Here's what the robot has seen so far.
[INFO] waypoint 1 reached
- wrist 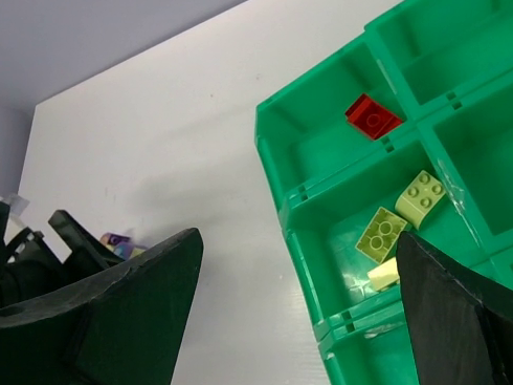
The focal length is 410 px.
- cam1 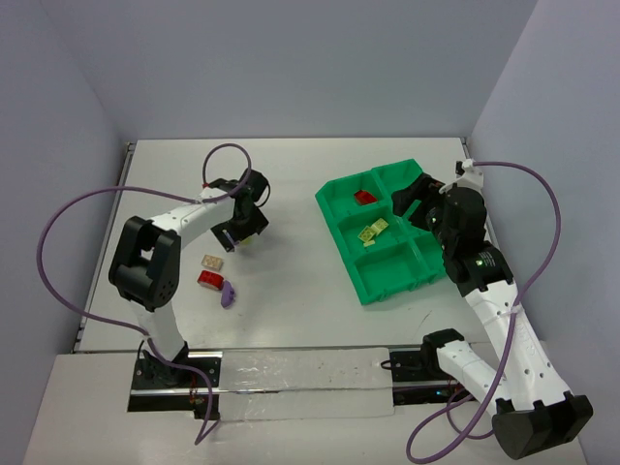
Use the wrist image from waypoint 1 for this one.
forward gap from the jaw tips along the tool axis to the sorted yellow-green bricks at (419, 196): 6.2 inches
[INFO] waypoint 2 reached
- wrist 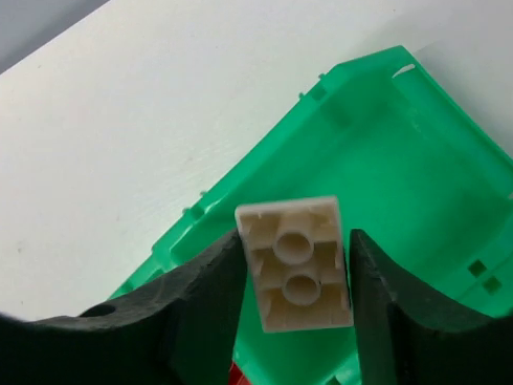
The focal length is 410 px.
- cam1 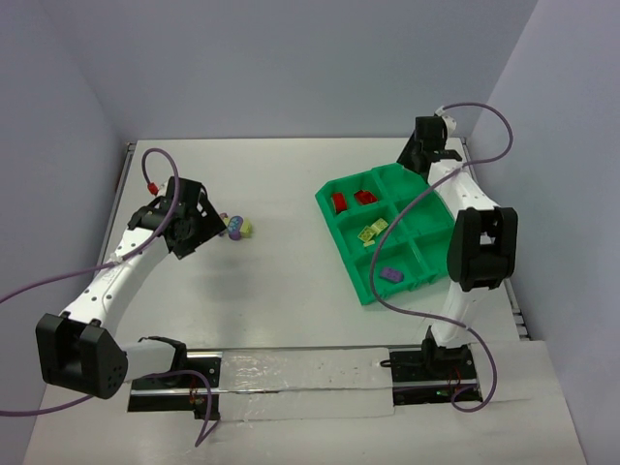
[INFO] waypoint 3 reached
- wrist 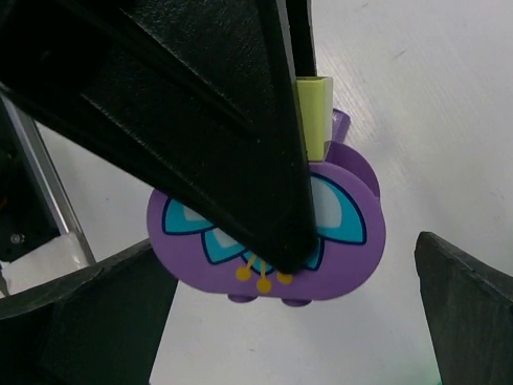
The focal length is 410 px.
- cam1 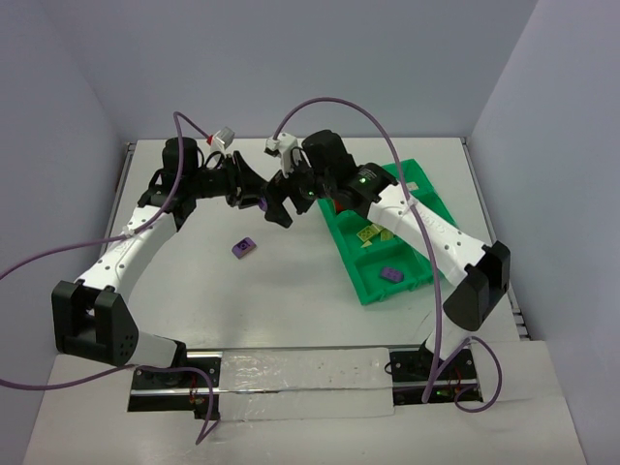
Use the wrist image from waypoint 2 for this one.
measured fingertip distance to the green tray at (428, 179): 5.6 inches
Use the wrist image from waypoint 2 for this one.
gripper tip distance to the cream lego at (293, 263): 0.5 inches
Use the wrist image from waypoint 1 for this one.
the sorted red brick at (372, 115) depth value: 15.8 inches
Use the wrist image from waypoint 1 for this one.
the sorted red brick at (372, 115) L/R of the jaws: right
